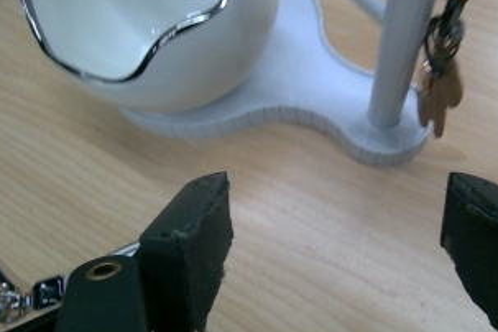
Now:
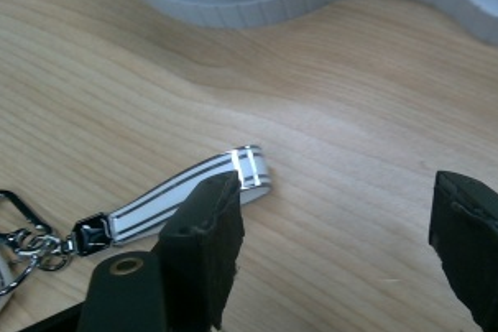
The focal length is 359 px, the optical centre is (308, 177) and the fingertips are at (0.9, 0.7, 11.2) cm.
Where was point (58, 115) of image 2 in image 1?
[37, 195]
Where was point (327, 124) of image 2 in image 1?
[244, 215]
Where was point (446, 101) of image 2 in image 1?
[329, 202]
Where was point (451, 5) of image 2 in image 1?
[336, 135]
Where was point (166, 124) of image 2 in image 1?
[122, 207]
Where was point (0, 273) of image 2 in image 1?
out of view
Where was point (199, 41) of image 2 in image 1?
[156, 146]
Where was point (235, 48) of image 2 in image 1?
[182, 153]
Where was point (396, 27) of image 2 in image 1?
[299, 146]
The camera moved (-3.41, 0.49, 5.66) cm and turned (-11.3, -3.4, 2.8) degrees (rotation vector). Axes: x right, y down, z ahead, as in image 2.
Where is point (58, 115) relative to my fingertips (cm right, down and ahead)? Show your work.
Match in image 1: (37, 195)
Lens distortion: small
Corrected for the turn = (37, 195) rotated by (11.3, 3.4, -2.8) degrees = (67, 137)
Shift in y = 137 - 115 = 22 px
Pixels from centre = 137 - 177 = -40 px
Depth = (focal length * move down - pixels from centre * move ahead) / shift = (359 * 0.49 - (-40) * 5.66) / 22 = (175.91 - (-226.4)) / 22 = 402.31 / 22 = 18.3 cm
Right of the camera ≈ -12.9 cm
Down from the camera ≈ -3.2 cm
From the fingertips = (right, down, depth) - fingertips = (-12.9, -3.2, 18.3) - (0.9, 0.7, 11.2) = (-13.8, -3.9, 7.1) cm
If I closed now, would that point be between the fingertips? no
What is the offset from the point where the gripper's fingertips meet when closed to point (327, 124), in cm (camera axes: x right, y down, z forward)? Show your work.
Match in image 1: (244, 215)
Lens distortion: small
Corrected for the turn = (244, 215) rotated by (11.3, 3.4, -2.8) degrees = (266, 146)
Shift in x = 266 - 327 = -61 px
Pixels from centre = 266 - 308 = -42 px
Depth = (focal length * move right - pixels from centre * move ahead) / shift = (359 * (-3.41) - (-42) * 5.66) / (-61) = (-1224.19 - (-237.72)) / (-61) = -986.47 / (-61) = 16.2 cm
Right of the camera = (x - centre x) * depth / focal length = (327 - 308) * 16.2 / 359 = 0.9 cm
Down from the camera = (y - centre y) * depth / focal length = (124 - 177) * 16.2 / 359 = -2.4 cm
From the fingertips = (right, down, depth) - fingertips = (0.9, -2.4, 16.2) - (0.9, 0.7, 11.2) = (0.0, -3.1, 5.0) cm
If I closed now, would that point be between the fingertips? no
